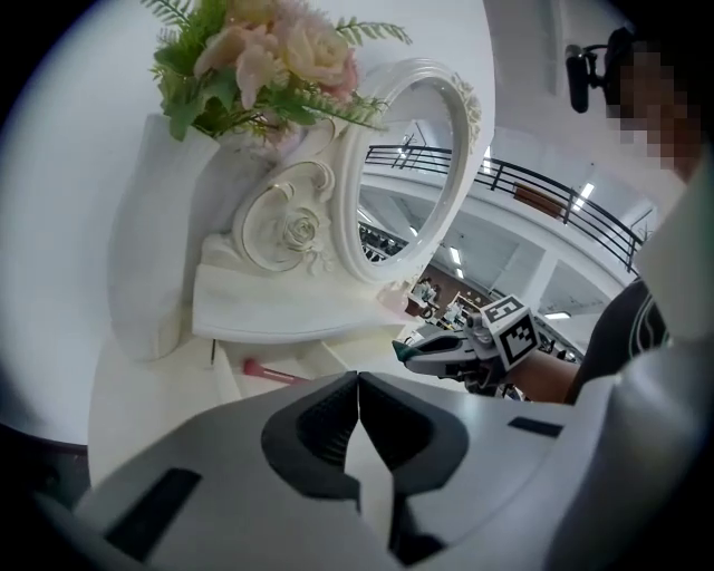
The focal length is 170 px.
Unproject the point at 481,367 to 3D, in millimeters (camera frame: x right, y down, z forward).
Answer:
(175, 110, 190)

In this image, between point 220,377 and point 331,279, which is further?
point 331,279

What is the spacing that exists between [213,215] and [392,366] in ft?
1.545

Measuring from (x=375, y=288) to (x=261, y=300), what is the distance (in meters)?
0.363

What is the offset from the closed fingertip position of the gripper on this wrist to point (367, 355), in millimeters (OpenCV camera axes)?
(21, 111, 287)

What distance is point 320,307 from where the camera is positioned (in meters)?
0.287

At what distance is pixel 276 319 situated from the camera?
0.612ft

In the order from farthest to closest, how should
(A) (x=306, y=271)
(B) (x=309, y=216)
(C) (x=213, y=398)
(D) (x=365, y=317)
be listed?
(D) (x=365, y=317), (A) (x=306, y=271), (B) (x=309, y=216), (C) (x=213, y=398)

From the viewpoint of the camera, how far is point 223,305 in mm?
152

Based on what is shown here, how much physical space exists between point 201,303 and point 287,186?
7.23 inches

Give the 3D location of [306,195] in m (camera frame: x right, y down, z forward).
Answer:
(-0.076, -0.143, 0.234)

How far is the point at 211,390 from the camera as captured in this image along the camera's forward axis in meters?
0.138

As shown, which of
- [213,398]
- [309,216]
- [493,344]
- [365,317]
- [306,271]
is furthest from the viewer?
[365,317]

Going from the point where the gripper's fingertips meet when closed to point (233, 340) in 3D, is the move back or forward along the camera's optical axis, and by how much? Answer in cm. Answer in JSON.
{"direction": "forward", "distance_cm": 2.3}

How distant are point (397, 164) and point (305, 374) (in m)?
4.815

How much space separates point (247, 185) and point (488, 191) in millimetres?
3163

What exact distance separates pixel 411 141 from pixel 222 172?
5208 mm

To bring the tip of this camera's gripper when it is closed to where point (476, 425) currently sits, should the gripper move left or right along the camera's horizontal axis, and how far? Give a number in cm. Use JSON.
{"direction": "right", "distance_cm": 3.4}

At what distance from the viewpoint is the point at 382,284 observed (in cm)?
52.3

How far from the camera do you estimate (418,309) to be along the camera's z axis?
62.5cm

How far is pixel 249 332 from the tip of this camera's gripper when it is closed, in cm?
11.6

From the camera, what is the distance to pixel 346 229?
0.305 meters

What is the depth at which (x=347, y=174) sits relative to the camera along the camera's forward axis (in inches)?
9.51

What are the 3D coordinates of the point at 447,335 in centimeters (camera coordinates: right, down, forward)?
(15.4, 7.8, 25.6)

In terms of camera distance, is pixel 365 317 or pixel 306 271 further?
pixel 365 317

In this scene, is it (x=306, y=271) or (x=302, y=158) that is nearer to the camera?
(x=302, y=158)

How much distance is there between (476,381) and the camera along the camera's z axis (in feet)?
0.658
